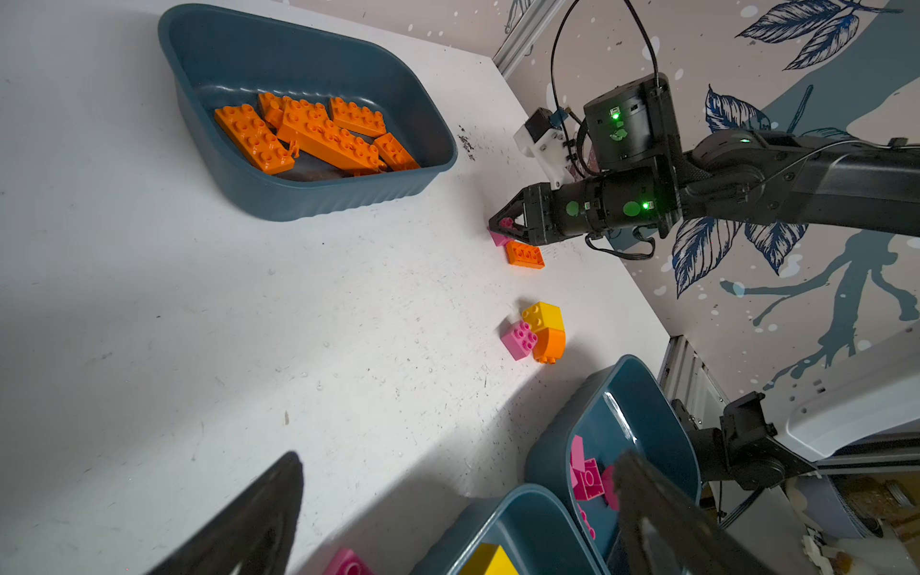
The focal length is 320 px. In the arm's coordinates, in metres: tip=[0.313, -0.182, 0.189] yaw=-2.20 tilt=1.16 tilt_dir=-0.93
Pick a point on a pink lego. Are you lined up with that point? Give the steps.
Pink lego: pixel (519, 340)
Going straight down, the gripper lands at: (306, 497)
Gap right in the picture ≈ 0.193 m
Gap up in the picture ≈ 0.146 m
Picture right, in the arm's axes = (cos(yaw), sin(yaw)) = (cos(-2.20), sin(-2.20)) = (-0.589, -0.808)
Picture up, in the arm's axes = (-sin(yaw), cos(yaw)) = (0.808, -0.589)
Move = gap right × picture right + gap up × picture up = 0.193 × (-0.589, -0.808) + 0.146 × (0.808, -0.589) = (0.004, -0.242) m
Goal = tip + move = (0.313, -0.182) + (0.004, -0.242) = (0.317, -0.424) m
Length of the move = √(0.004² + (-0.242)²) = 0.242 m
Lined up (within 0.02 m)? 0.242 ≥ 0.02, so no
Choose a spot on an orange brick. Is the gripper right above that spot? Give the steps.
Orange brick: pixel (241, 122)
Going straight down, the gripper lands at: (306, 497)
Gap right in the picture ≈ -0.125 m
Gap up in the picture ≈ 0.258 m
Picture right, in the arm's axes = (cos(yaw), sin(yaw)) = (cos(-2.20), sin(-2.20)) = (-0.589, -0.808)
Picture up, in the arm's axes = (-sin(yaw), cos(yaw)) = (0.808, -0.589)
Move = gap right × picture right + gap up × picture up = -0.125 × (-0.589, -0.808) + 0.258 × (0.808, -0.589) = (0.282, -0.051) m
Goal = tip + move = (0.313, -0.182) + (0.282, -0.051) = (0.595, -0.233) m
Length of the move = √(0.282² + (-0.051)²) = 0.287 m
Lined up (within 0.02 m)? 0.287 ≥ 0.02, so no
